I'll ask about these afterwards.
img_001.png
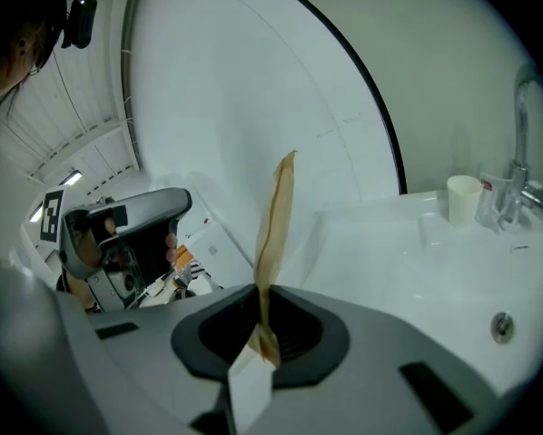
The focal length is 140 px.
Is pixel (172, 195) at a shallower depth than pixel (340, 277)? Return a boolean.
True
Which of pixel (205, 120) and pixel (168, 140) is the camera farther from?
Pixel (168, 140)
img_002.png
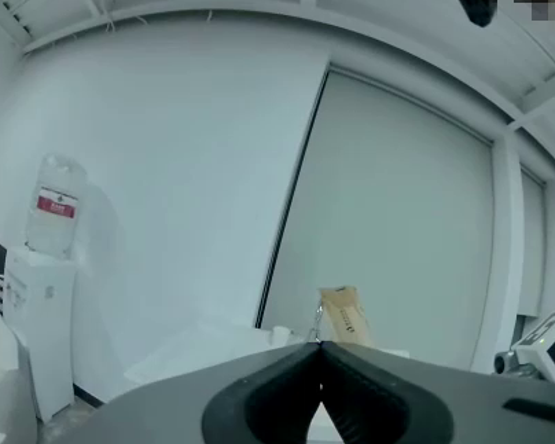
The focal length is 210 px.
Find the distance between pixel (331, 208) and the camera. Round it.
~105 cm
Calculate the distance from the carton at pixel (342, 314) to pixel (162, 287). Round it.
~89 cm
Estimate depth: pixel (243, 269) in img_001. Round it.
~103 cm
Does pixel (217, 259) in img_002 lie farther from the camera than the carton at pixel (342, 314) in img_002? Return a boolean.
True
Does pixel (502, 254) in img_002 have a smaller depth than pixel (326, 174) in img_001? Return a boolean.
False
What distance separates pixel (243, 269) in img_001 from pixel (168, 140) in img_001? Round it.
~114 cm
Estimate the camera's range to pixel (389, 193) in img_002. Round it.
~107 cm
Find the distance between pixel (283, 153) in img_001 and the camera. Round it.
~37 cm
